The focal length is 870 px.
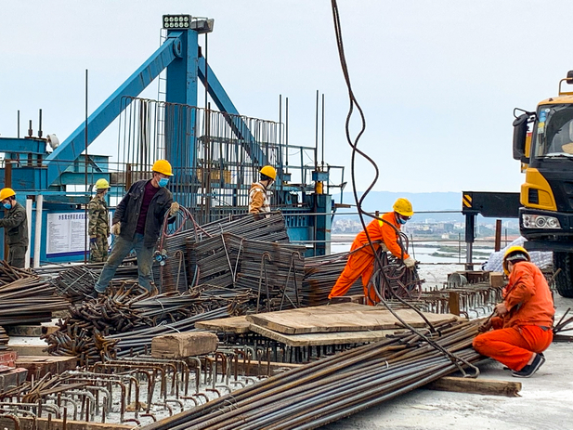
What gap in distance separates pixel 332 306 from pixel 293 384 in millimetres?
3754

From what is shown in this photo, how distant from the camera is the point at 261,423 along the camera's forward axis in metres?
5.28

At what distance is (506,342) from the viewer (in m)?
7.72

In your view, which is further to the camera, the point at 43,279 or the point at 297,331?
the point at 43,279

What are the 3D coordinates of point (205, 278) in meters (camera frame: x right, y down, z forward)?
(-1.13, 0.89, 12.19)

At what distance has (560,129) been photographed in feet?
42.2

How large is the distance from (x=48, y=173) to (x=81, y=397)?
13.0m

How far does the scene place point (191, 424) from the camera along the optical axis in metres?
5.22

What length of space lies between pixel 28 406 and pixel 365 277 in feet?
19.3

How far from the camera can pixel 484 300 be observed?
13380mm

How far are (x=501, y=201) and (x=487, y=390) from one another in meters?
10.1

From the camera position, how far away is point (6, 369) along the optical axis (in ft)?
21.5

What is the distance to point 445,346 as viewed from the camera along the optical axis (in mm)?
7923

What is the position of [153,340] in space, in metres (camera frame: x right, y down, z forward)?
(-1.13, 1.06, 7.36)

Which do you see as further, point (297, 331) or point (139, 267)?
point (139, 267)

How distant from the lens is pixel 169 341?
7.24 meters

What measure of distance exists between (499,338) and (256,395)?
279 centimetres

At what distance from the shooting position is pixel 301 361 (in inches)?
335

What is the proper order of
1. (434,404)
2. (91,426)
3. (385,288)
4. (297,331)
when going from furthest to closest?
(385,288) → (297,331) → (434,404) → (91,426)

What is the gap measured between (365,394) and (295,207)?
57.7 ft

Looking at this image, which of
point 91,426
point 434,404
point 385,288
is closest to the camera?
point 91,426

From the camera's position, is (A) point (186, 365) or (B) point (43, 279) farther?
(B) point (43, 279)

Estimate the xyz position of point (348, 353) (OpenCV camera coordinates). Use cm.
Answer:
(52, 115, 726)
